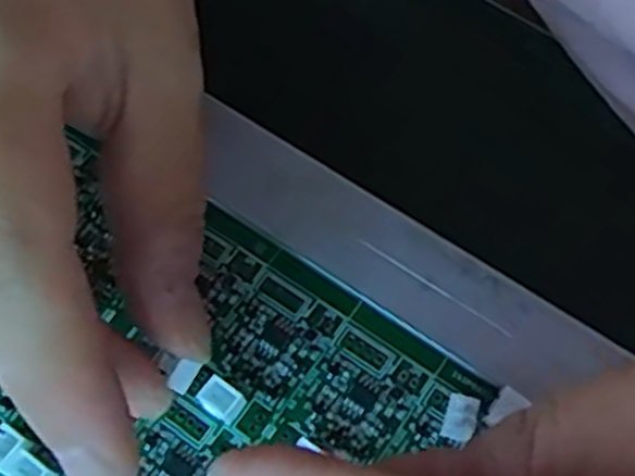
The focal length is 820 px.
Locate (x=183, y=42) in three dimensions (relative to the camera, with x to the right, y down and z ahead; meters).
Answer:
(-0.026, -0.038, 0.162)

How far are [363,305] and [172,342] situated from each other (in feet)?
0.141

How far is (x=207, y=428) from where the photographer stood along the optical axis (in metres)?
0.171

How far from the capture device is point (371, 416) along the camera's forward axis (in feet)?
0.558

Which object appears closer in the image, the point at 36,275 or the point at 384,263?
the point at 36,275

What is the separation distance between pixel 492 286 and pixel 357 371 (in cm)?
3.5

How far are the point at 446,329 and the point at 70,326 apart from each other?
0.084 m

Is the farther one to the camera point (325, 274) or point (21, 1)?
point (325, 274)

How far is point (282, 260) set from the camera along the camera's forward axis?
18.6cm

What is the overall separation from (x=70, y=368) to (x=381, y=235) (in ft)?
0.268

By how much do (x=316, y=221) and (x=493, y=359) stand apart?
0.161 ft

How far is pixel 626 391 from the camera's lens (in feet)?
0.370

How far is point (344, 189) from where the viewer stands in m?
0.188

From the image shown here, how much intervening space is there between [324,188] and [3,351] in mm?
86

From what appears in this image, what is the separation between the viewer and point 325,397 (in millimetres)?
172

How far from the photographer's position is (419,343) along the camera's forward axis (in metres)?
0.177

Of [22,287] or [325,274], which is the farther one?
[325,274]

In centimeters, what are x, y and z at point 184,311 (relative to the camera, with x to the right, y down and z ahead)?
(-2.6, 1.4, 16.3)

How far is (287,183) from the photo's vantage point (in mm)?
187

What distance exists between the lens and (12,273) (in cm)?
11.9

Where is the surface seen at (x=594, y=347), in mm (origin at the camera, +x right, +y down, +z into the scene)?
(57, 22, 167)
